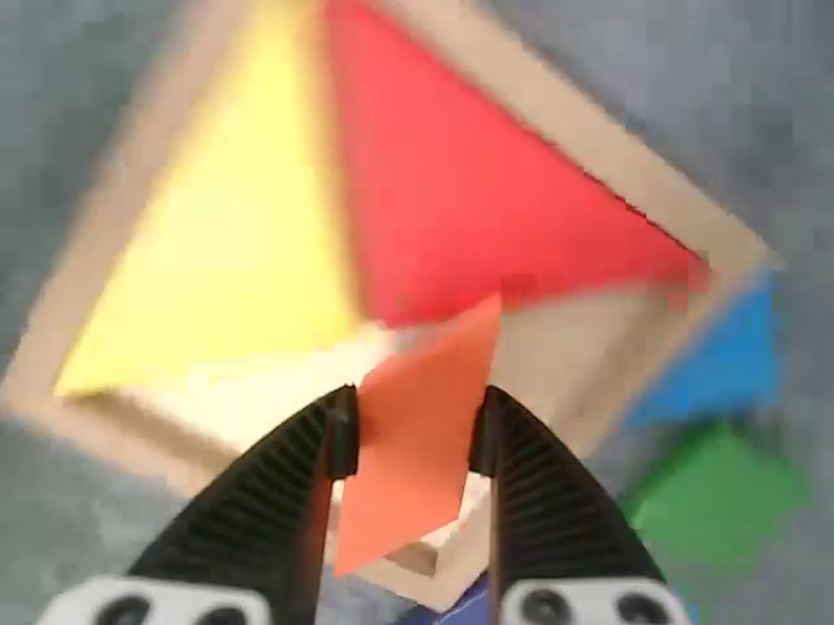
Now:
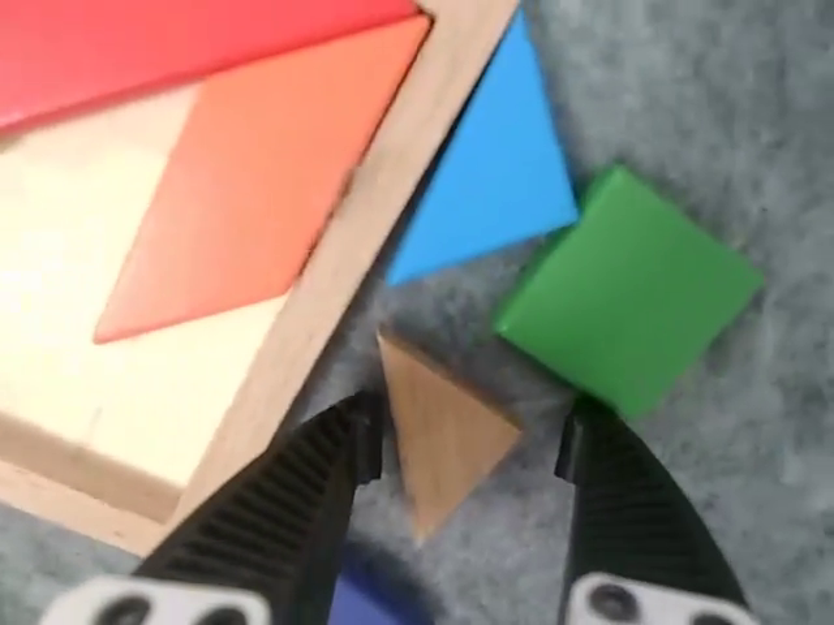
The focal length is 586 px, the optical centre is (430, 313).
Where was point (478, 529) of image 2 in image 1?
hidden
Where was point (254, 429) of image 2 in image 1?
hidden
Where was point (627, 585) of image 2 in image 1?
on the gripper
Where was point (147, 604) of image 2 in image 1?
on the gripper
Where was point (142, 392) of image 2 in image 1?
hidden
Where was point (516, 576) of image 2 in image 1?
out of view
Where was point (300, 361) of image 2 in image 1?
hidden
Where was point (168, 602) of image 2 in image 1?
on the gripper
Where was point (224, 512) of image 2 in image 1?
on the gripper
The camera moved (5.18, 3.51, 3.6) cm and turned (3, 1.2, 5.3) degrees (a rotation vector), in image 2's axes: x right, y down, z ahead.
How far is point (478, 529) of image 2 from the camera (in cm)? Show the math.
Match in image 1: hidden, so can't triangulate
Depth: about 12.7 cm
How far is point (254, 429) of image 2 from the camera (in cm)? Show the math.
Match in image 1: hidden, so can't triangulate
Depth: about 10.7 cm
